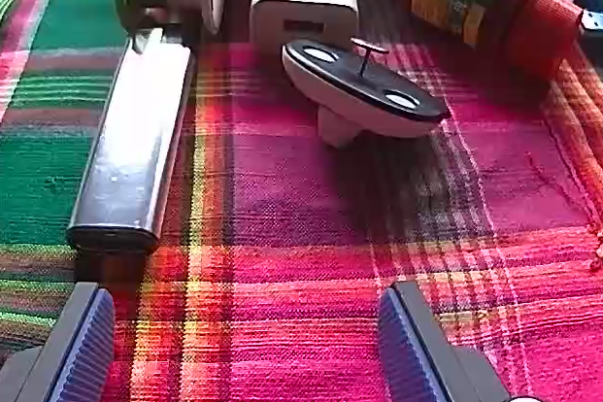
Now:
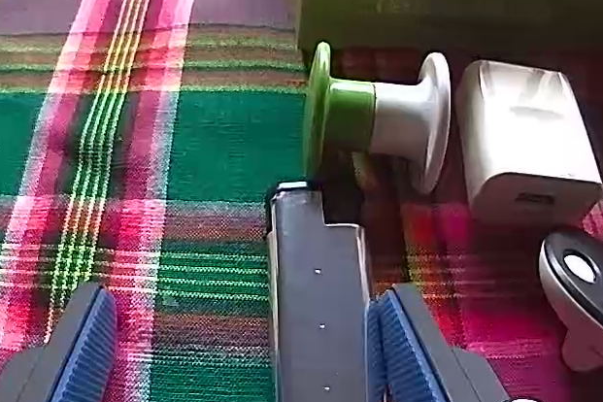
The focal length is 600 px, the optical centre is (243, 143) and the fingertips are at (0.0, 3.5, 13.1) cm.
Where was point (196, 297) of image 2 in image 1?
[38, 100]
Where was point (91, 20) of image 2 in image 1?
out of view
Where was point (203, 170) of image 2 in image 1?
[61, 31]
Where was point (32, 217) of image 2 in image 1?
out of view
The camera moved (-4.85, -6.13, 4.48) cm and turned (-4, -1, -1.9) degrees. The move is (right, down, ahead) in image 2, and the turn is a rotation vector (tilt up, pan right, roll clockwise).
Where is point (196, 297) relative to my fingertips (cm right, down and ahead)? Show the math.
Same point in image 1: (38, 100)
Lens distortion: small
Without the rotation = (38, 100) rotated by (4, 1, 1.9) degrees = (50, 51)
Parallax in y = 51 − 297 = -246 px
Pixels from centre = 51 − 143 = -92 px
Depth = (focal length × move down − pixels from centre × move ahead) ÷ parallax = (600 × (-6.13) − (-92) × 4.48) ÷ (-246) = (-3678 − (-412.16)) ÷ (-246) = -3265.84 ÷ (-246) = 13.3 cm
Right of the camera = (x − centre x) × depth ÷ focal length = (196 − 243) × 13.3 ÷ 600 = -1.0 cm
Down from the camera = (y − centre y) × depth ÷ focal length = (297 − 143) × 13.3 ÷ 600 = 3.4 cm
From the fingertips = (right, down, depth) − fingertips = (-1.0, 3.4, 13.3) − (0.0, 3.5, 13.1) = (-1.0, -0.1, 0.2) cm
Between the fingers? yes
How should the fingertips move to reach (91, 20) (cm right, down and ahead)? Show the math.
Same point in image 1: out of view, so can't triangulate
Estimated depth ≈ 19.0 cm
Right of the camera ≈ -5.0 cm
Down from the camera ≈ -4.0 cm
From the fingertips = (right, down, depth) − fingertips = (-5.0, -4.0, 19.0) − (0.0, 3.5, 13.1) = (-5.0, -7.5, 5.9) cm
Between the fingers? no
